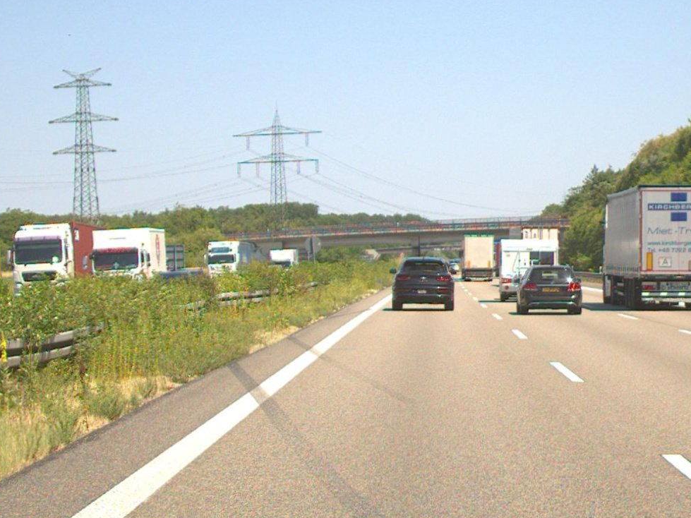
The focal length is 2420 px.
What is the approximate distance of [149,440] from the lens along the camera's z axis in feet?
67.3

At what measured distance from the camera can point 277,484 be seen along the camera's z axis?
54.2ft

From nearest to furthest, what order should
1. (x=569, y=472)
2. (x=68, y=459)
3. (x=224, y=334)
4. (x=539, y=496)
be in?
1. (x=539, y=496)
2. (x=569, y=472)
3. (x=68, y=459)
4. (x=224, y=334)

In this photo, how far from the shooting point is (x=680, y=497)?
1562 centimetres

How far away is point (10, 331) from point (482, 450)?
21.2 ft

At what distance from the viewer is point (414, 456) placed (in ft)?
62.0

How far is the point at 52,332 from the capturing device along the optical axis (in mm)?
26349

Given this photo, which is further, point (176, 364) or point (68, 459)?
point (176, 364)

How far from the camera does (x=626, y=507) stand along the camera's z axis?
1507cm

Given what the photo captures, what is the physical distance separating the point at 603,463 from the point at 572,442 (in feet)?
6.81

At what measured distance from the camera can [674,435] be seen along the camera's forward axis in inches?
835

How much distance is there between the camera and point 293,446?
19.7 m

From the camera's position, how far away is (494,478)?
56.1ft

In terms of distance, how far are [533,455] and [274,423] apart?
13.7ft

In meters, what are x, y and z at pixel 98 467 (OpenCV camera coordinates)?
(-1.81, 1.52, 17.86)

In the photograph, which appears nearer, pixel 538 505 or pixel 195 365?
pixel 538 505

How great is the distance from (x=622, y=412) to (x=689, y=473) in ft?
22.7

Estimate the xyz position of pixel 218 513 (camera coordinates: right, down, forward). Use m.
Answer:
(-0.76, 1.52, 14.58)

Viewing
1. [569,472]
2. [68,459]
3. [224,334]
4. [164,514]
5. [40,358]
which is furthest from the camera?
[224,334]

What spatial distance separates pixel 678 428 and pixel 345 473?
548cm

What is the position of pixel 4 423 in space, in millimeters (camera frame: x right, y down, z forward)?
(-2748, 1321, 19643)

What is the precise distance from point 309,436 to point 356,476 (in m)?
3.55

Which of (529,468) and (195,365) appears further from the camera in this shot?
(195,365)
